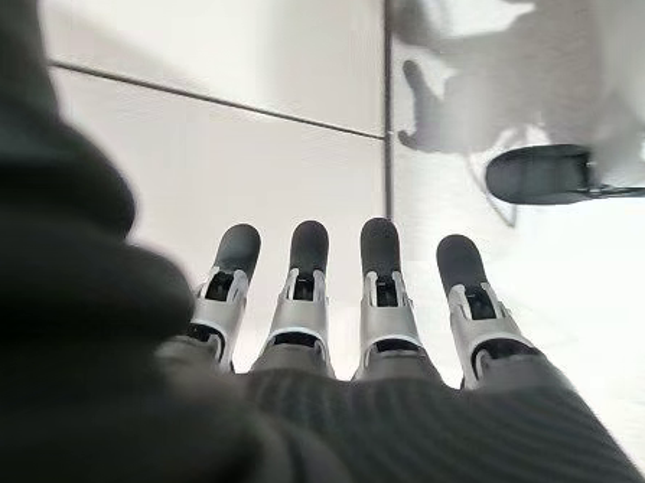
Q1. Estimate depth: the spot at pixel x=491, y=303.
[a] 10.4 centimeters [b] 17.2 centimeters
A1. [a] 10.4 centimeters

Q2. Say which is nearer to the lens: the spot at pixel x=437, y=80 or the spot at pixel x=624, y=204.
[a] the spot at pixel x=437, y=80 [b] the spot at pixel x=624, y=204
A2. [b] the spot at pixel x=624, y=204

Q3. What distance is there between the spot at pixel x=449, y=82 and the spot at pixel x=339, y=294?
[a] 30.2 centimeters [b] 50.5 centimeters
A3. [a] 30.2 centimeters

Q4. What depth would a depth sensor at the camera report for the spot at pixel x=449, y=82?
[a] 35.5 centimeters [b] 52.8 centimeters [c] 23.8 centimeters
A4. [b] 52.8 centimeters

